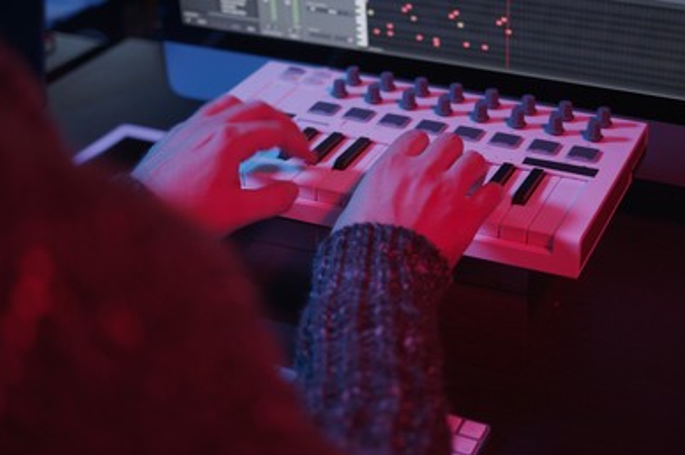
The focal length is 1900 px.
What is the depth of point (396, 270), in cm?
118.2
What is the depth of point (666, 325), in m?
1.367
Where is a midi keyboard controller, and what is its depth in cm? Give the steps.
Location: (504, 129)
Opposite edges: (232, 90), (624, 193)
Apparent size = √((624 - 232)² + (193 - 90)²) = 405 px
Real size ≈ 30.0 cm
Depth = focal length × real size / apparent size = 1900 × 30.0 / 405 = 140.7 cm
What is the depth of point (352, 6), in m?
1.488
